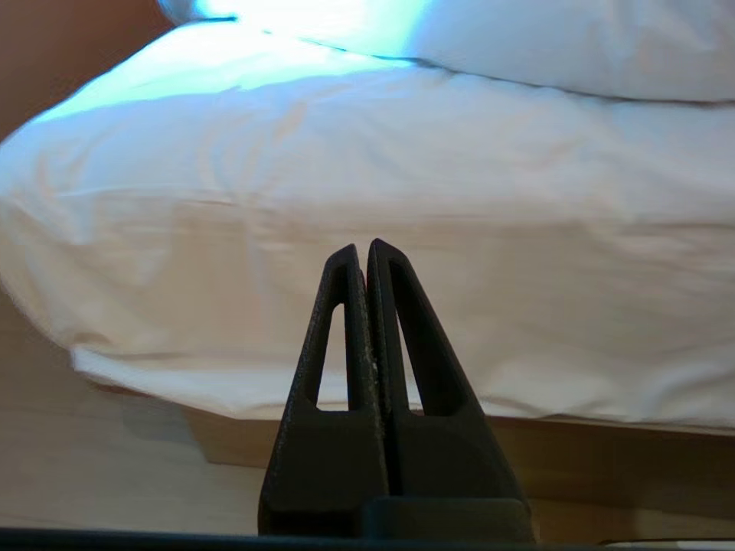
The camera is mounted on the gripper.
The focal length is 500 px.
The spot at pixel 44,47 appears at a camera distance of 1541 mm.
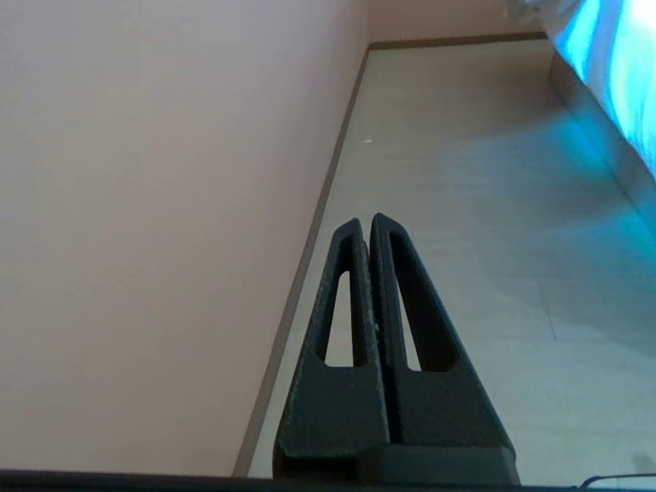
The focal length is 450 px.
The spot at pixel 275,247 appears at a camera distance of 943 mm.
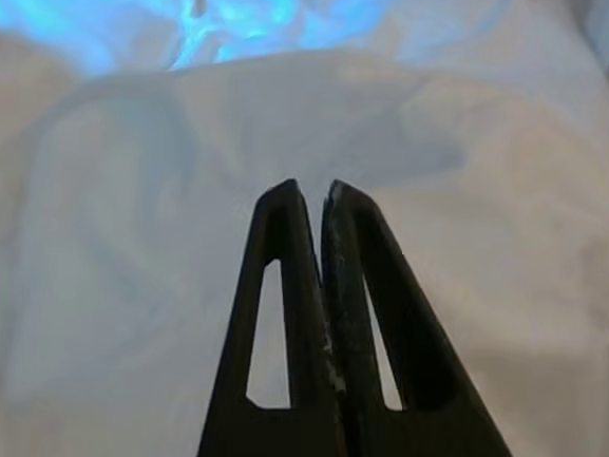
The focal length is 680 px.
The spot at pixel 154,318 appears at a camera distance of 389 mm.
